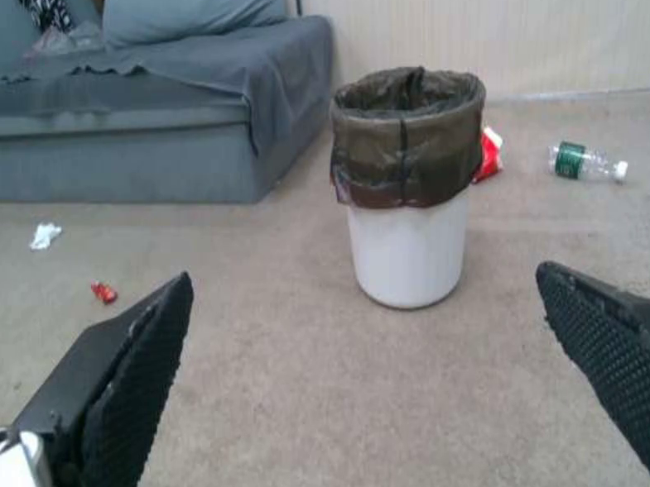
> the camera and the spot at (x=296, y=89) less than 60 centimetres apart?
no
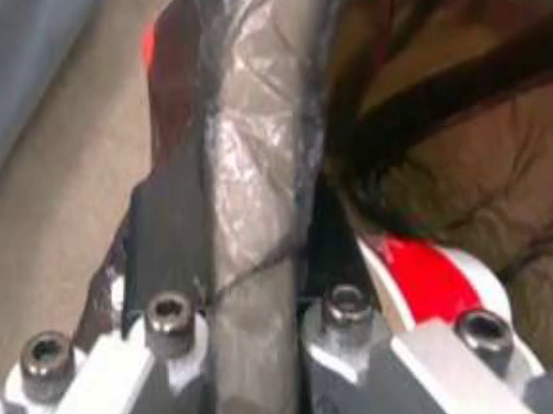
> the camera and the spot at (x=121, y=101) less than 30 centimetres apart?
no
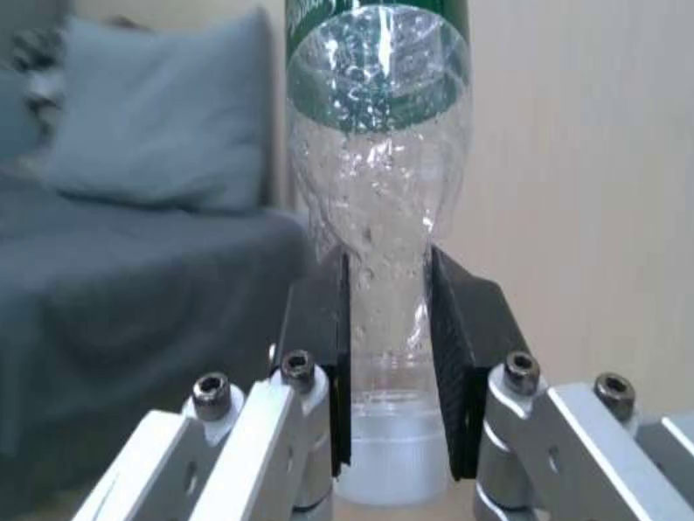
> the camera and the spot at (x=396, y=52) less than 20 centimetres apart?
yes
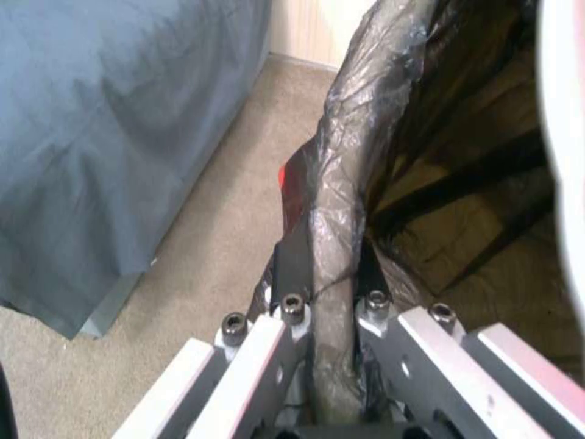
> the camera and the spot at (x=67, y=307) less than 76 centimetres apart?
yes
